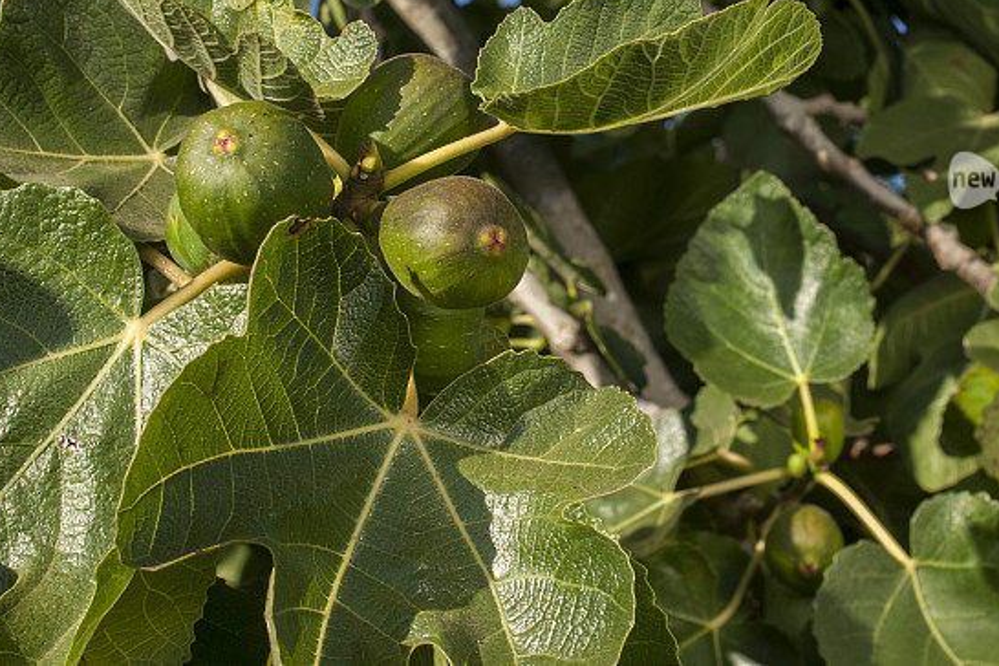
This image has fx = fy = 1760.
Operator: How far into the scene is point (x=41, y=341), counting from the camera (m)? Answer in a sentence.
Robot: The distance from the camera to point (x=41, y=341) comes out to 0.442 metres.
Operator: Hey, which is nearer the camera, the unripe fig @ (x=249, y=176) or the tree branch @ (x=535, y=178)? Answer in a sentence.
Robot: When the unripe fig @ (x=249, y=176) and the tree branch @ (x=535, y=178) are compared by distance to the camera, the closer is the unripe fig.
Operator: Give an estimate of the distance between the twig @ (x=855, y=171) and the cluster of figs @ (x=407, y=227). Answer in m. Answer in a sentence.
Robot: The estimated distance from the cluster of figs @ (x=407, y=227) to the twig @ (x=855, y=171) is 0.405 metres.
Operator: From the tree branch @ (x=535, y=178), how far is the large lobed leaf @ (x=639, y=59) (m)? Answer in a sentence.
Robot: From the tree branch @ (x=535, y=178) to the large lobed leaf @ (x=639, y=59) it is 0.386 metres.
